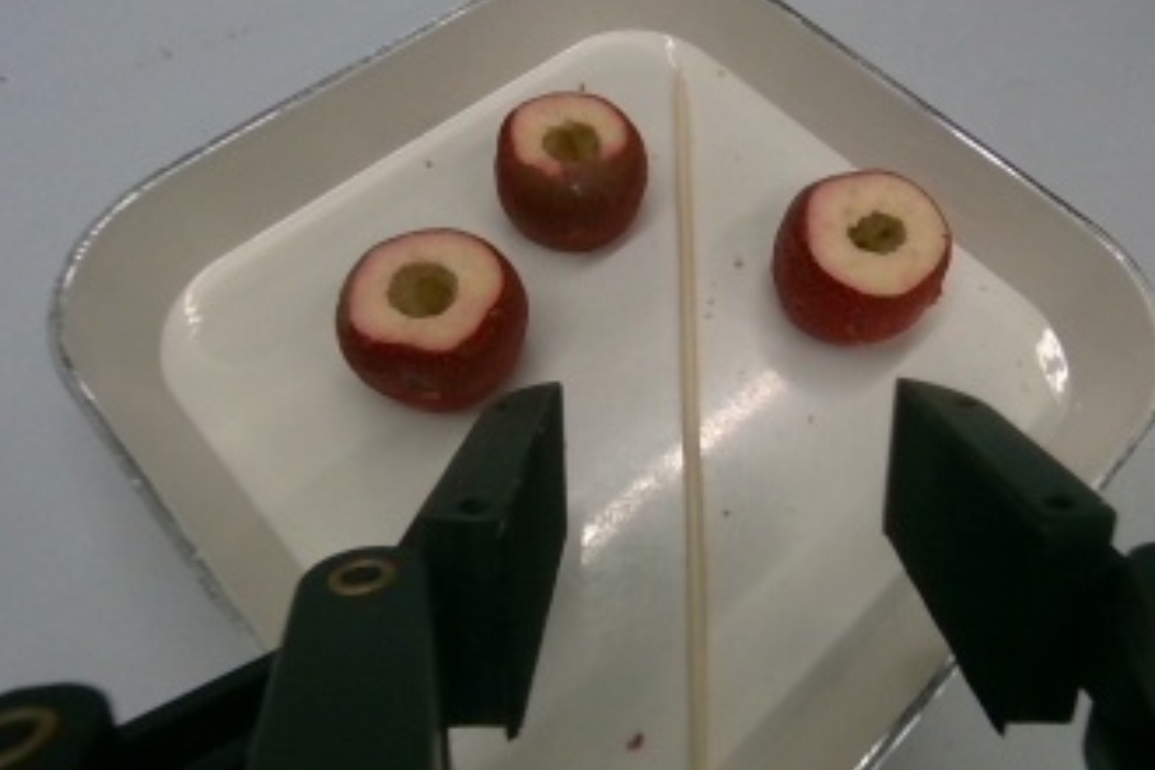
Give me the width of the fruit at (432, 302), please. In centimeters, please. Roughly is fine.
3 cm.
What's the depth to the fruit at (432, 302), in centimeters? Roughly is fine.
13 cm.
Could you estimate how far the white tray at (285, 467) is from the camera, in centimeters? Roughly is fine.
13 cm.
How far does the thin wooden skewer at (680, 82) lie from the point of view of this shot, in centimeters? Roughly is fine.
17 cm.
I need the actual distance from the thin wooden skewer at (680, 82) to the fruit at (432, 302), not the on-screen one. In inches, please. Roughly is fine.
3 in.
